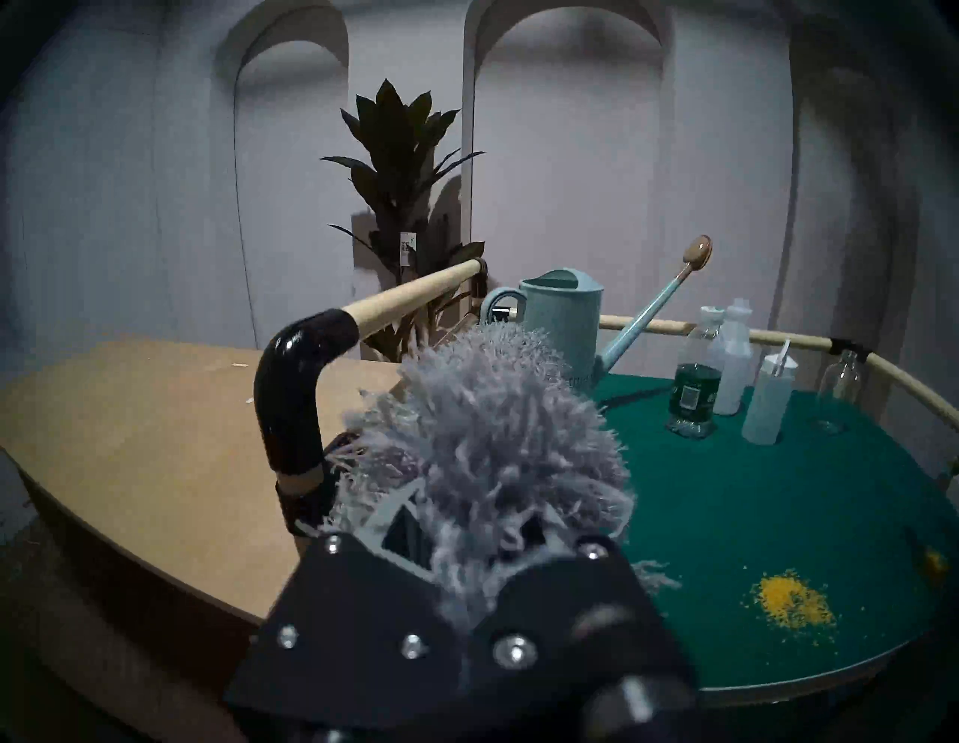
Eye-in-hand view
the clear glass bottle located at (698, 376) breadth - 0.058 metres
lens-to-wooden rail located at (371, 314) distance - 0.276 metres
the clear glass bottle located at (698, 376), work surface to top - 0.169 metres
